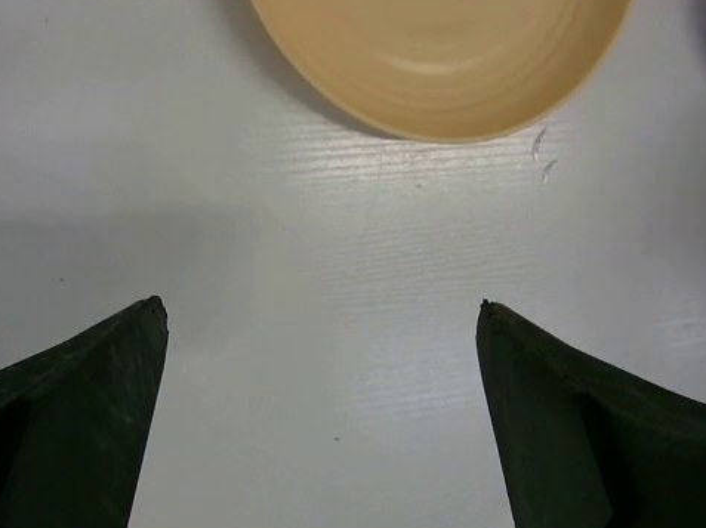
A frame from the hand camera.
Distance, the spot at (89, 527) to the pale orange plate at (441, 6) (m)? about 0.252 metres
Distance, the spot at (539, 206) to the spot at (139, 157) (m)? about 0.205 metres
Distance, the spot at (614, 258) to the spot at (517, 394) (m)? about 0.253 metres
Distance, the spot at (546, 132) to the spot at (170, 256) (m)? about 0.202 metres
